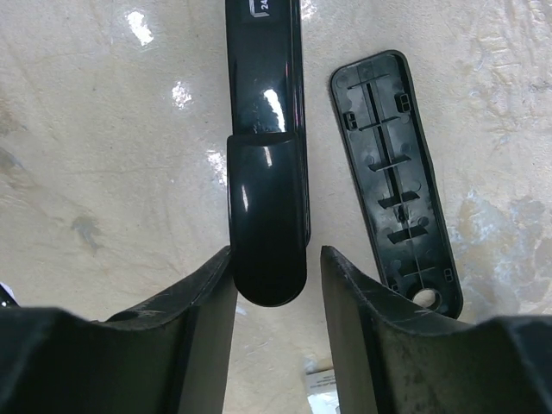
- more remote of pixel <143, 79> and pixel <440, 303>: pixel <440, 303>
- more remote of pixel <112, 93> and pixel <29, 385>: pixel <112, 93>
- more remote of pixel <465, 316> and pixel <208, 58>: pixel <465, 316>
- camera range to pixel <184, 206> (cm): 18.6
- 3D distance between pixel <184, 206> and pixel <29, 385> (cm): 15.8
